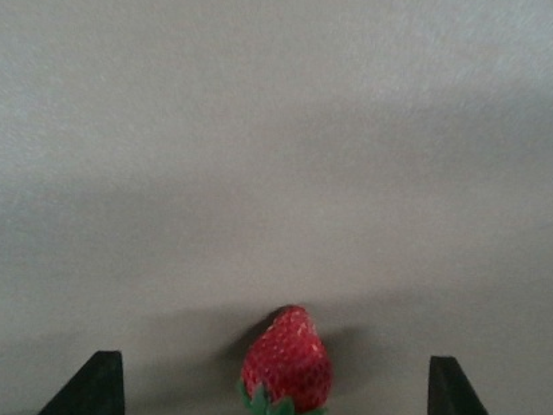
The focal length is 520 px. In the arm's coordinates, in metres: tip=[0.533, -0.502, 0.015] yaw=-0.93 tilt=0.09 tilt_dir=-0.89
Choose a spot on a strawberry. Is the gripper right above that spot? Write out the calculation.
Strawberry: at (285, 378)
Going straight down, the gripper lands at: (276, 385)
Gap right in the image ≈ 0.002 m
Gap up in the image ≈ 0.003 m
Image right, in the arm's axes = (cos(yaw), sin(yaw)) = (cos(-0.93), sin(-0.93)) = (0.598, -0.802)
Image up, in the arm's axes = (-sin(yaw), cos(yaw)) = (0.802, 0.598)
Move = gap right · image right + gap up · image up = 0.002 · (0.598, -0.802) + 0.003 · (0.802, 0.598) = (0.004, 0.000) m
Goal = tip + move = (0.533, -0.502) + (0.004, 0.000) = (0.537, -0.502) m
Distance to move = √(0.004² + 0.000²) = 0.004 m
Lined up (within 0.02 m)? 0.004 < 0.02, so yes
